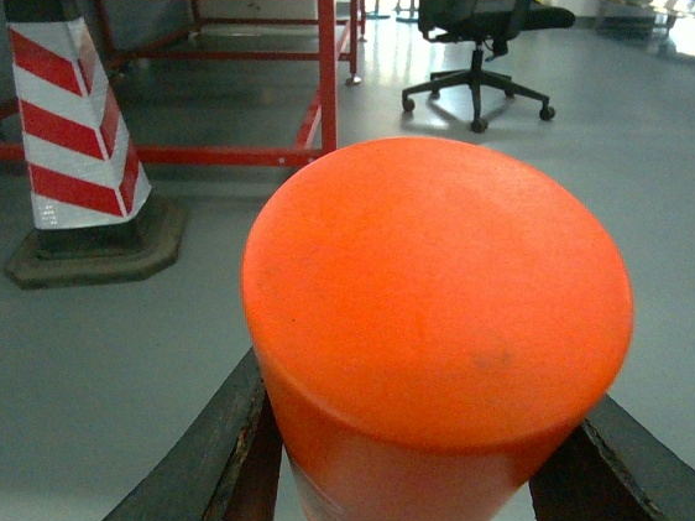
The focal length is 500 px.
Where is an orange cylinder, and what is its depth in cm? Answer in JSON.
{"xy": [438, 297], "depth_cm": 6.0}
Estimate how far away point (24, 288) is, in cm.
107.5
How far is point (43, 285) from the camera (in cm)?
107.5
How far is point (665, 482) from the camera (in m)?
0.06
